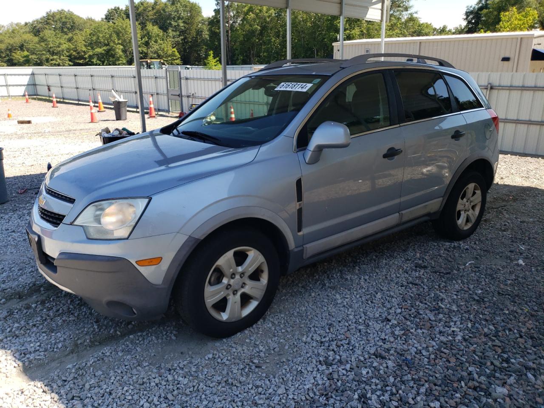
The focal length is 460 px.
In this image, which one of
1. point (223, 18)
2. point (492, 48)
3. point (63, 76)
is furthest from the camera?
point (63, 76)

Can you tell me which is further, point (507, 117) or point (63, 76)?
point (63, 76)

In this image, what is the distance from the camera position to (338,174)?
3.65 m

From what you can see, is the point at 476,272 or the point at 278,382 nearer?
the point at 278,382

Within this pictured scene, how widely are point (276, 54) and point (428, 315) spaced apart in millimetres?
68372

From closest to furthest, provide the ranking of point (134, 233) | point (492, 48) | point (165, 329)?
point (134, 233) → point (165, 329) → point (492, 48)

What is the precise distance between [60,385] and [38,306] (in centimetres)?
116

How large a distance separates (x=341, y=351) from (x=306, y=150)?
4.78 feet

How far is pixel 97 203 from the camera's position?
2898 mm

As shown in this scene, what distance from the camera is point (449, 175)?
15.3ft

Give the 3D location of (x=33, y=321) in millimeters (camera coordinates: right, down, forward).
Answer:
(-1846, 907, 3594)

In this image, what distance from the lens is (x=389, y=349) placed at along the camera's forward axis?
3195mm

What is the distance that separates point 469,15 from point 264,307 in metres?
72.9

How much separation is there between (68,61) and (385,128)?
76947 millimetres

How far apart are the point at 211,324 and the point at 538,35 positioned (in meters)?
21.6

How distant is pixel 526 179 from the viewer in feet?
27.3

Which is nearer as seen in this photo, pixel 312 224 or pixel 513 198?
pixel 312 224

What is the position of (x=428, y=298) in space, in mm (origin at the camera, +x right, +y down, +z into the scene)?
(1310, 797, 3891)

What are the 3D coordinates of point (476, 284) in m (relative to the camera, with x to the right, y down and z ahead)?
(1.83, 0.72, 4.15)

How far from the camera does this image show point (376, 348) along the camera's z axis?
3.20 meters

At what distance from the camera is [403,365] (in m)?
3.02

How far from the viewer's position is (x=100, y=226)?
2.84m

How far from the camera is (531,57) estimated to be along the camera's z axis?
1944cm
